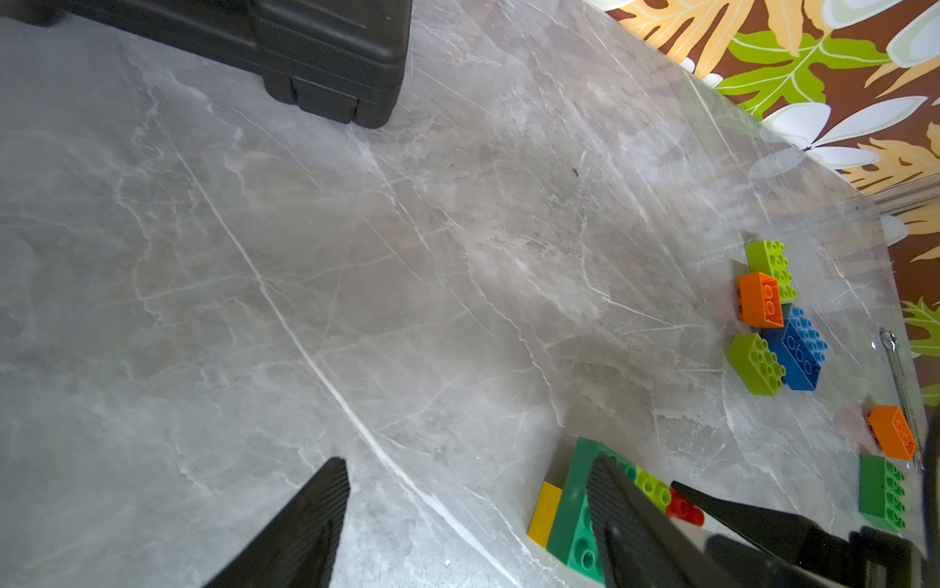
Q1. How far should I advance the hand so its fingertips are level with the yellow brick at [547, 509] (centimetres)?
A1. 6.4 cm.

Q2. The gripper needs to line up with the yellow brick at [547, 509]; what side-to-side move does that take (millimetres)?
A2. Right 50 mm.

